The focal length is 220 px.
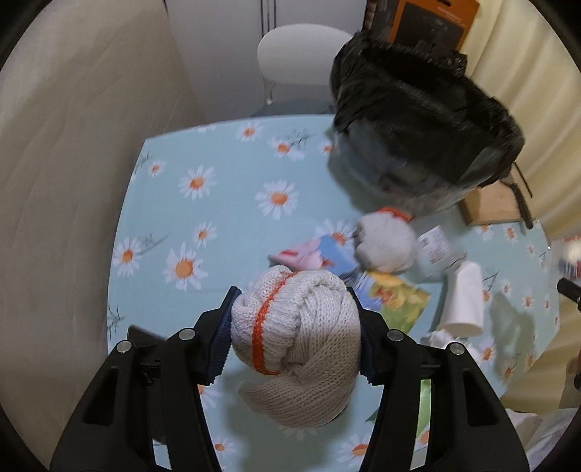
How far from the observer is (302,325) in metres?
0.08

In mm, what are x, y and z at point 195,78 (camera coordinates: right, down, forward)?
(-522, -879, 935)

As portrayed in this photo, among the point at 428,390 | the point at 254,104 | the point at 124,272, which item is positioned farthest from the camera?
the point at 254,104

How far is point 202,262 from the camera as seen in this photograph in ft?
0.89

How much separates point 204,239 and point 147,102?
431mm

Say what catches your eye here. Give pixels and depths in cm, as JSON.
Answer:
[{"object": "yellow-green packet", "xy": [399, 298], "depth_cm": 22.3}, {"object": "white paper cup", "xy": [465, 298], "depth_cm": 20.1}, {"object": "counter", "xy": [218, 182], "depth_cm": 32.0}, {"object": "pink-and-blue wrapper", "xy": [316, 254], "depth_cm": 25.5}, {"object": "bin", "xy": [425, 127], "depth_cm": 15.4}, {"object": "balled-up knit glove", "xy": [298, 341], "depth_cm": 7.8}]

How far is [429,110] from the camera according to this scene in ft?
0.46

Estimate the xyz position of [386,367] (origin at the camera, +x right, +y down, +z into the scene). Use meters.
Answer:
(0.034, 0.045, 0.062)

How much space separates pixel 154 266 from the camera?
0.27 metres

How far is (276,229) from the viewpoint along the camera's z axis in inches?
11.43

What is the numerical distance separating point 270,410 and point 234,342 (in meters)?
0.04

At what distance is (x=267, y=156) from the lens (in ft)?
1.12

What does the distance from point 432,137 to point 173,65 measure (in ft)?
2.55

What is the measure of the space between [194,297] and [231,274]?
2.21 inches

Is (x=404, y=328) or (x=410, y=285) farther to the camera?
(x=410, y=285)

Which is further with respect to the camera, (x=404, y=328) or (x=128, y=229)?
(x=128, y=229)

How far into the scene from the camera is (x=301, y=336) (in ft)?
0.25

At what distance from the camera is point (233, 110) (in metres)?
1.20
